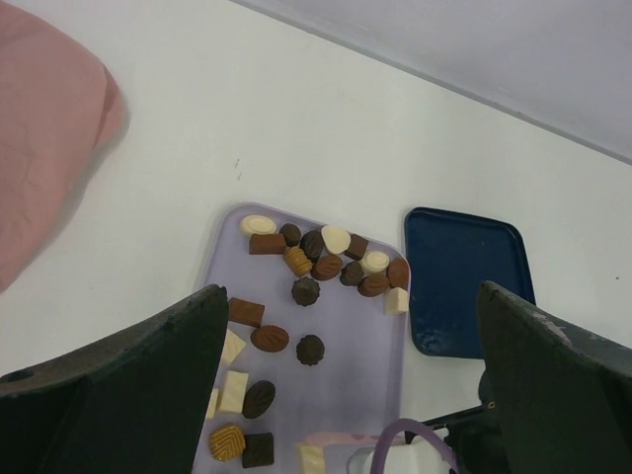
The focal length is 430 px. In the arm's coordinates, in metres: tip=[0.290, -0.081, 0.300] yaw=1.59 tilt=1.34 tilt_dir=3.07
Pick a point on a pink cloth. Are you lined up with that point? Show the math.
Pink cloth: pixel (25, 94)
Going straight down, the gripper lands at: (233, 381)
Error right in the image: about -0.207 m
Error up in the image: about 0.220 m
Image right, in the arm's axes = (cos(yaw), sin(yaw)) = (cos(1.59), sin(1.59)) = (-0.019, 1.000)
Image up, in the arm's axes = (-sin(yaw), cos(yaw)) = (-1.000, -0.019)
Move = error right * image right + error up * image up = -0.207 * (-0.019, 1.000) + 0.220 * (-1.000, -0.019) = (-0.216, -0.211) m
Target = tip + move = (0.290, -0.081) + (-0.216, -0.211) = (0.074, -0.292) m
Distance to move = sqrt((-0.216)^2 + (-0.211)^2) = 0.302 m
Lined up (within 0.02 m)? 0.302 >= 0.02, so no
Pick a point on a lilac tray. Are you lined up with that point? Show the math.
Lilac tray: pixel (336, 395)
Going straight down, the gripper lands at: (233, 381)
Error right in the image: about 0.103 m
Error up in the image: about -0.008 m
Image right, in the arm's axes = (cos(yaw), sin(yaw)) = (cos(1.59), sin(1.59)) = (-0.019, 1.000)
Image up, in the arm's axes = (-sin(yaw), cos(yaw)) = (-1.000, -0.019)
Move = error right * image right + error up * image up = 0.103 * (-0.019, 1.000) + (-0.008) * (-1.000, -0.019) = (0.006, 0.103) m
Target = tip + move = (0.290, -0.081) + (0.006, 0.103) = (0.296, 0.022) m
Distance to move = sqrt(0.006^2 + 0.103^2) = 0.103 m
Lined up (within 0.02 m)? 0.103 >= 0.02, so no
